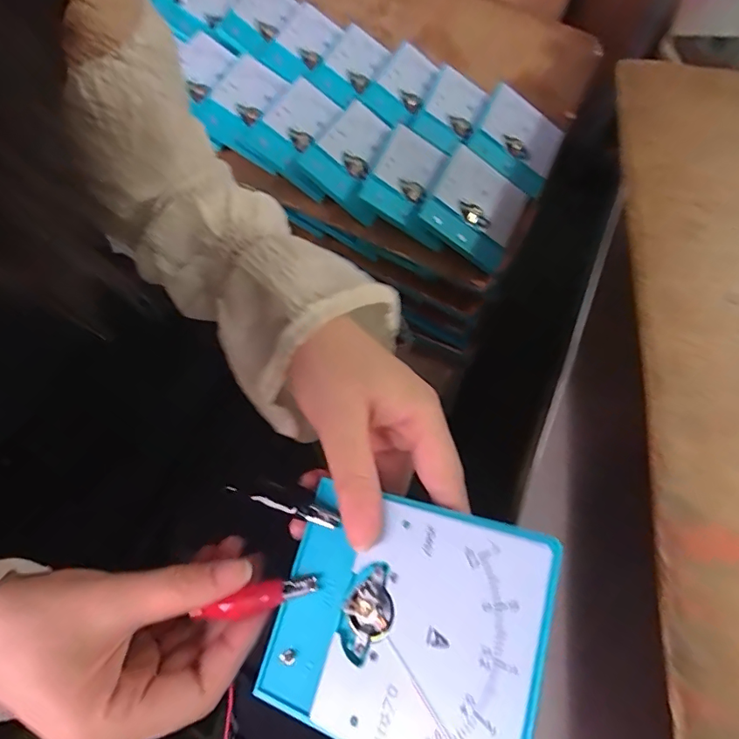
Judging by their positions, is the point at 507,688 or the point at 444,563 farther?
the point at 444,563

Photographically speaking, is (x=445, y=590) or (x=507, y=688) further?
(x=445, y=590)

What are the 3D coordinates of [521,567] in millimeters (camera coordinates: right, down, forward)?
(60, 78, 191)

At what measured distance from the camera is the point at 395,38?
0.644 metres

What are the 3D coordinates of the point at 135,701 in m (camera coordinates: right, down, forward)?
(-0.094, 0.134, 0.196)

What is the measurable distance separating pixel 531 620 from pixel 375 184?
417 mm

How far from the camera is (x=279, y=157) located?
0.502 metres

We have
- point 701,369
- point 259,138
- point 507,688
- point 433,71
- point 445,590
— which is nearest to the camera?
point 507,688

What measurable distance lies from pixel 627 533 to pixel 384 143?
42.8 centimetres

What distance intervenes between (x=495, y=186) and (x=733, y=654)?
44.6cm

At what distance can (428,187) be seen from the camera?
20.13 inches

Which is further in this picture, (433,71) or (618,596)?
(433,71)

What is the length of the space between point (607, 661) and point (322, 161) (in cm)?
48.2

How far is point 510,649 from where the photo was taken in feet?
0.598

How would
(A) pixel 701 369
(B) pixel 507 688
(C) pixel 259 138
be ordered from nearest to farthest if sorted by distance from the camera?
(B) pixel 507 688 → (A) pixel 701 369 → (C) pixel 259 138

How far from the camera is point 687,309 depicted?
256 mm

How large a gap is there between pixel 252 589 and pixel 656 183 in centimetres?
31.6

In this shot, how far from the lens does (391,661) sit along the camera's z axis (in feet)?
0.644

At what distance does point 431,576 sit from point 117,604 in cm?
13.6

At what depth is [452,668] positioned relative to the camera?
0.615ft

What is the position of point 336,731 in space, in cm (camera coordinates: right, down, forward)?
(-1.3, 14.5, 19.4)

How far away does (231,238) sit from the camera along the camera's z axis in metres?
0.292

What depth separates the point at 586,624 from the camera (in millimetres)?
295
